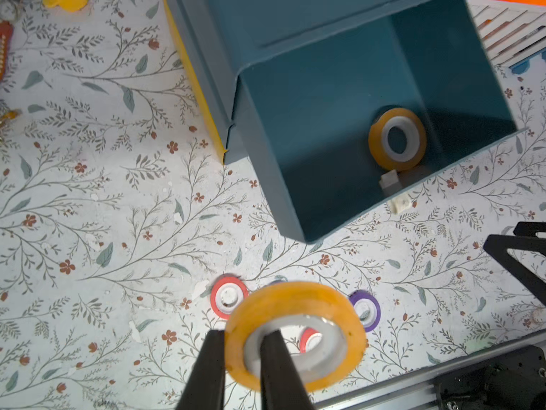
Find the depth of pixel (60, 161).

299 mm

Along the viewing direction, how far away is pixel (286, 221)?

172 mm

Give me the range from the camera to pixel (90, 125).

311 mm

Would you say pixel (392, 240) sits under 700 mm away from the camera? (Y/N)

Y

